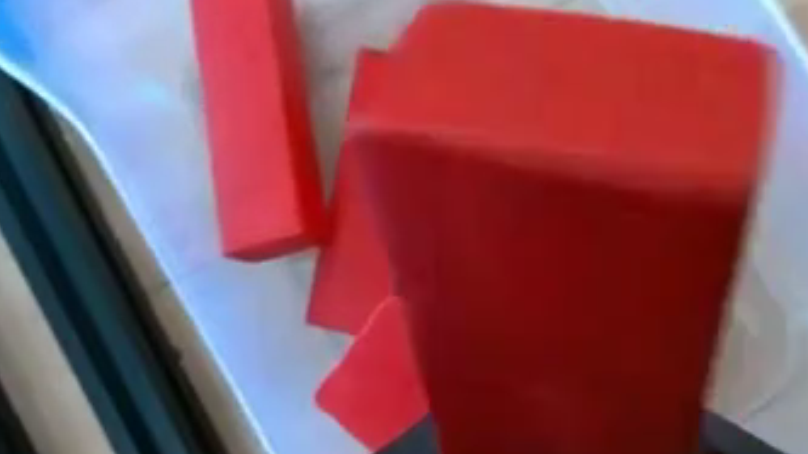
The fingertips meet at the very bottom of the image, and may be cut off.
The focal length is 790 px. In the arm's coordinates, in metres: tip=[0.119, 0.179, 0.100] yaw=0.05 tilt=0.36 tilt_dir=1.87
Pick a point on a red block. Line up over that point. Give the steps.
Red block: at (566, 307)
Where the gripper would land: (582, 450)
Offset right in the image ≈ -0.001 m
Offset up in the image ≈ 0.019 m
Image right, in the arm's axes = (cos(yaw), sin(yaw)) = (cos(0.05), sin(0.05)) = (0.999, 0.050)
Image up, in the arm's axes = (-sin(yaw), cos(yaw)) = (-0.050, 0.999)
Move = offset right × image right + offset up × image up = -0.001 × (0.999, 0.050) + 0.019 × (-0.050, 0.999) = (-0.002, 0.019) m
Target = tip + move = (0.119, 0.179) + (-0.002, 0.019) = (0.117, 0.198) m
Distance to move = √((-0.002)² + 0.019²) = 0.019 m
Lined up before moving (within 0.02 m)? 0.019 < 0.02, so yes
